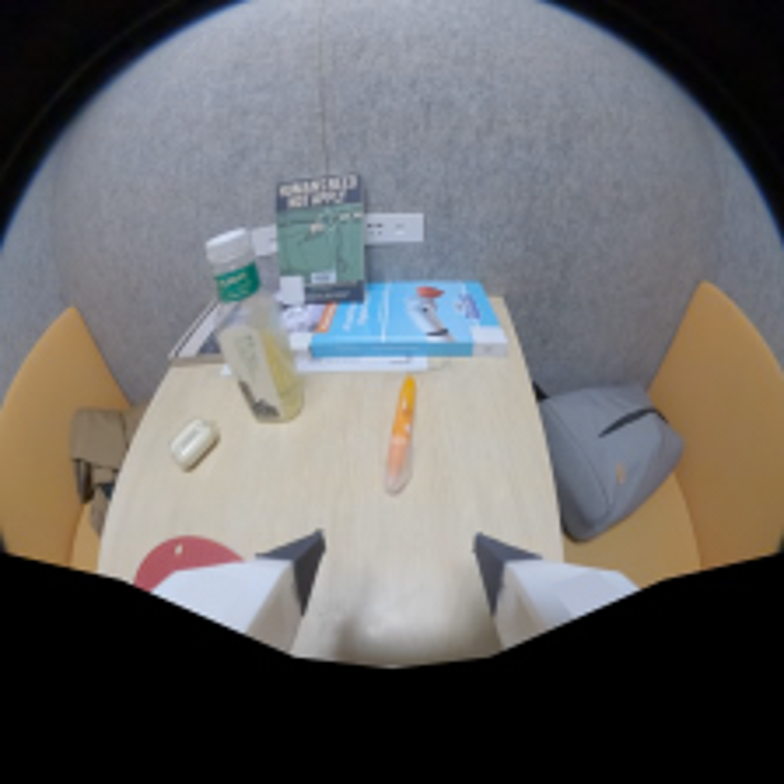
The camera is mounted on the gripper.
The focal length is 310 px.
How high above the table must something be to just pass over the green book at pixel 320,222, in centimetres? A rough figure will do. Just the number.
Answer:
21
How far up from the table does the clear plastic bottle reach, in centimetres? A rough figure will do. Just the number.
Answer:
20
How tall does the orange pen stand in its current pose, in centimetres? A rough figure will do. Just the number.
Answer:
2
